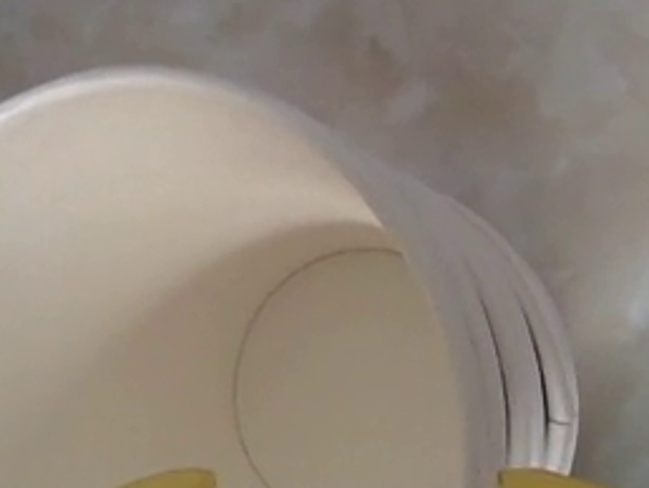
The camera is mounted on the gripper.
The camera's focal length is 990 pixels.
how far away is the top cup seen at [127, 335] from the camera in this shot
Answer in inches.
around 7.1 inches
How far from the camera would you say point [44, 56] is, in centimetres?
around 37.6 centimetres
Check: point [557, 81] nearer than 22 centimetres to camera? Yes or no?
no
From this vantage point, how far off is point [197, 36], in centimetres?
around 35.5 centimetres
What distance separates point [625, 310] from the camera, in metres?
around 0.301 metres
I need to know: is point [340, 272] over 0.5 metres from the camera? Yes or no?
no
